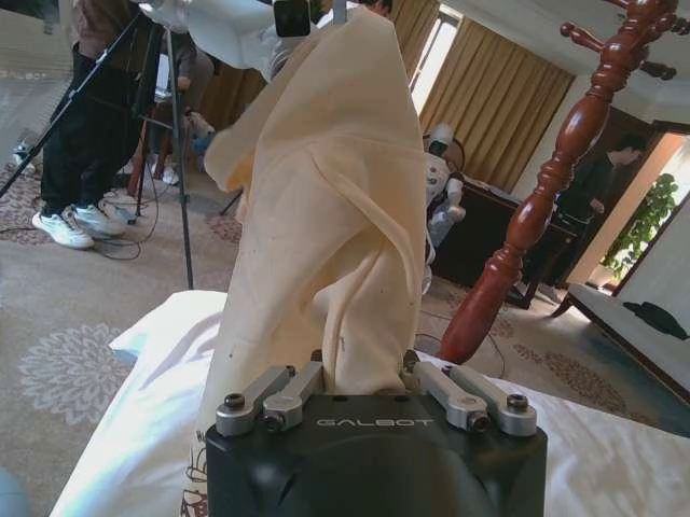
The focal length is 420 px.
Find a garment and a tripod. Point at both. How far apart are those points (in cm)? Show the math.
Garment: at (94, 140), depth ≈ 172.2 cm
Tripod: at (147, 83), depth ≈ 169.4 cm
Gap across the image ≈ 32.1 cm
Depth gap = 172.2 − 169.4 = 2.8 cm
Total distance = √(gap across the image² + depth gap²) = √(32.1² + 2.8²) = 32.2 cm
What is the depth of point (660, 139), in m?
4.386
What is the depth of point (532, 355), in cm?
289.1
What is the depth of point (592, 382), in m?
2.884
